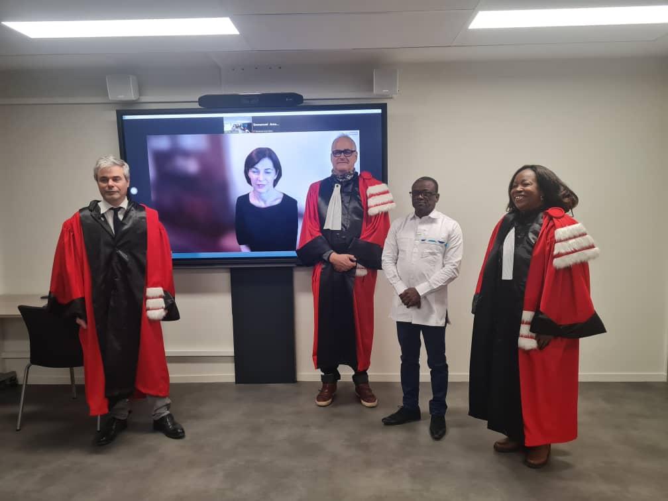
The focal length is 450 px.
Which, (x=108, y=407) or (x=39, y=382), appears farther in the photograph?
(x=39, y=382)

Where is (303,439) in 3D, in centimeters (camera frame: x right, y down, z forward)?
(-19, 119, 284)

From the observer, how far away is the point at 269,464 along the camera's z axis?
8.43 feet

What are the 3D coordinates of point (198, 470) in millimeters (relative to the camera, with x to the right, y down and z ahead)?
(-757, 1231, 2518)

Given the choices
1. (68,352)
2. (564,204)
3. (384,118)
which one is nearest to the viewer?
(564,204)

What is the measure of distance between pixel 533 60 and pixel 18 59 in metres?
3.93

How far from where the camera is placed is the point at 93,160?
3.71m

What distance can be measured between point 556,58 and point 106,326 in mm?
3768

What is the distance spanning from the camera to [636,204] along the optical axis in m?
3.59

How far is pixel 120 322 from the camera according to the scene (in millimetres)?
2752

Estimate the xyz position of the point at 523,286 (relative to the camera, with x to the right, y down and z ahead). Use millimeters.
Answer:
(1012, 193, 2410)

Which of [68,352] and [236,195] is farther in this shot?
[236,195]

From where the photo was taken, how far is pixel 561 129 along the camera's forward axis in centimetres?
356

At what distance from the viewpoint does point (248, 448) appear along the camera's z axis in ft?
9.01

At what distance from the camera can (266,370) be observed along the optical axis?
3.75 m

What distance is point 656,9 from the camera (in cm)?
262

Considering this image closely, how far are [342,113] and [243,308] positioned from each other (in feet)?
5.77

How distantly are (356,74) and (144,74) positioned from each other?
5.60ft

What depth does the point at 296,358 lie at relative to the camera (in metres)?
3.79

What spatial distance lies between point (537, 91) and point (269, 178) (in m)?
2.22

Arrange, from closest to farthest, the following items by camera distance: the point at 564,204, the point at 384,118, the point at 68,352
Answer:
1. the point at 564,204
2. the point at 68,352
3. the point at 384,118

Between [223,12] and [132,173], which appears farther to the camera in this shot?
[132,173]

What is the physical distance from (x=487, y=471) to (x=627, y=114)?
2.90 metres
